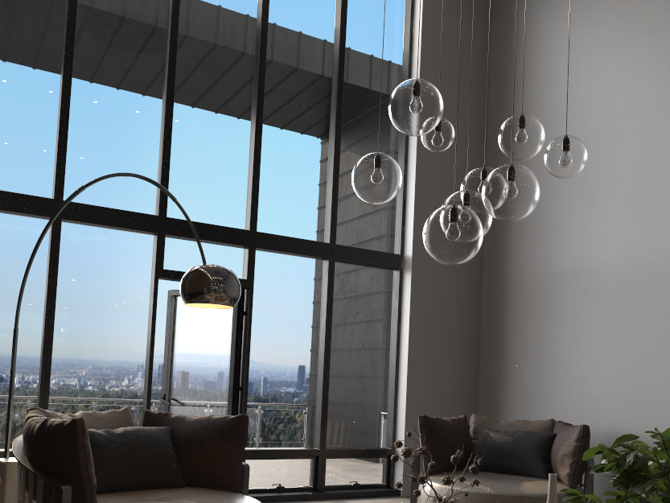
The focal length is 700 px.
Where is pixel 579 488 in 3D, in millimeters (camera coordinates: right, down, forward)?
(1948, 1873, 5370)

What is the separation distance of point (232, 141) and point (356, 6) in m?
2.15

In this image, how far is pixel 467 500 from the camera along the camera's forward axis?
16.5 feet

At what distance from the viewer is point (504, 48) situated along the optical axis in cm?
808

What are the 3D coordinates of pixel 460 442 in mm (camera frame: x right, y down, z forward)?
(1094, 1655, 5959)

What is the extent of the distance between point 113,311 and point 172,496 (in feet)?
8.11

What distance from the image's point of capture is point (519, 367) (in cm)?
708

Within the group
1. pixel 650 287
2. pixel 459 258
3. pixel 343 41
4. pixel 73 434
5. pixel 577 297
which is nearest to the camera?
pixel 459 258

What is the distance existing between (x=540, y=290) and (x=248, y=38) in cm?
377

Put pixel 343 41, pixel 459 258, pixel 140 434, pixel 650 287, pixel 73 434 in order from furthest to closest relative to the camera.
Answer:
pixel 343 41
pixel 650 287
pixel 140 434
pixel 73 434
pixel 459 258

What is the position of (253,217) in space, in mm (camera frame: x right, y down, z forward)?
(-765, -309, 6766)

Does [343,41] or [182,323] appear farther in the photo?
[343,41]

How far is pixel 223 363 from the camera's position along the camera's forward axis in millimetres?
6641

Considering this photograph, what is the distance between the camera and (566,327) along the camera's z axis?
261 inches

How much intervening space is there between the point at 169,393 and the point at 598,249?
431cm

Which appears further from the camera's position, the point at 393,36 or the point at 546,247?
the point at 393,36

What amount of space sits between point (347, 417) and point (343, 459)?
0.43m

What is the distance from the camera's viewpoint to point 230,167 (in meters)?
6.84

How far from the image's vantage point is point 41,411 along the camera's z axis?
4111 mm

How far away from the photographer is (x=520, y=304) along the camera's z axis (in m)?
7.21

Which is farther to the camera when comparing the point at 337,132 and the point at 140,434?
the point at 337,132

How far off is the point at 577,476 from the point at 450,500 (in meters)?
2.76

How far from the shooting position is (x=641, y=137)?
6.24 meters
